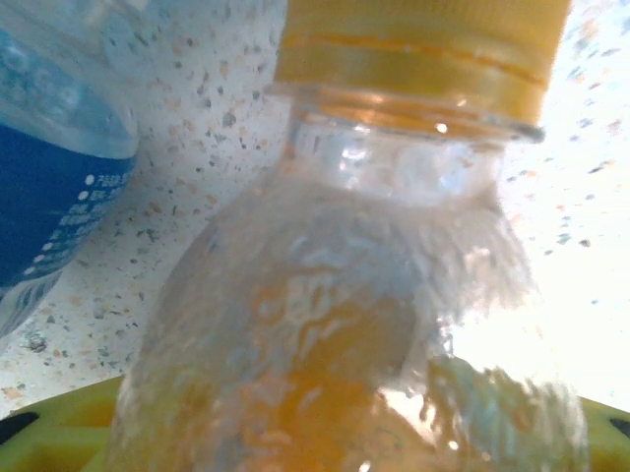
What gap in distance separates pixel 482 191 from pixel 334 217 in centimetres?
4.0

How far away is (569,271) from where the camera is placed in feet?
0.328

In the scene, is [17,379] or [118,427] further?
[17,379]

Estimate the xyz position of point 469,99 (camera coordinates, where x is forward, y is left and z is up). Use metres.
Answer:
(0.090, -0.036, 0.032)

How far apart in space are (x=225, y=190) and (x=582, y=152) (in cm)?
9.1

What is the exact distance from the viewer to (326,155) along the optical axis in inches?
3.93

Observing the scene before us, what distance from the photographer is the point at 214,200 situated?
10.0 centimetres

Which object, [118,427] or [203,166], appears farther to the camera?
[203,166]

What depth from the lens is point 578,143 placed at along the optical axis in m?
0.095

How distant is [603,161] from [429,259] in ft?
0.164

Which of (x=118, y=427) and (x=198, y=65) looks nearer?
(x=118, y=427)

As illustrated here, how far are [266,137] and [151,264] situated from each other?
46 millimetres

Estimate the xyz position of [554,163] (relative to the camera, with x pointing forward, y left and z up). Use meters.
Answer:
(0.096, -0.061, 0.018)

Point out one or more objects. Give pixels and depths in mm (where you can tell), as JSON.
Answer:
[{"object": "blue-labelled bottle", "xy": [50, 197]}, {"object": "yellow-orange cap", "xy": [413, 59], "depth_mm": 86}]

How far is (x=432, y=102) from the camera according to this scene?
9.0 cm

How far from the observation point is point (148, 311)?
10.5cm

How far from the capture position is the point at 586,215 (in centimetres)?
9.8

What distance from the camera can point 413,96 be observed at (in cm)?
8.9
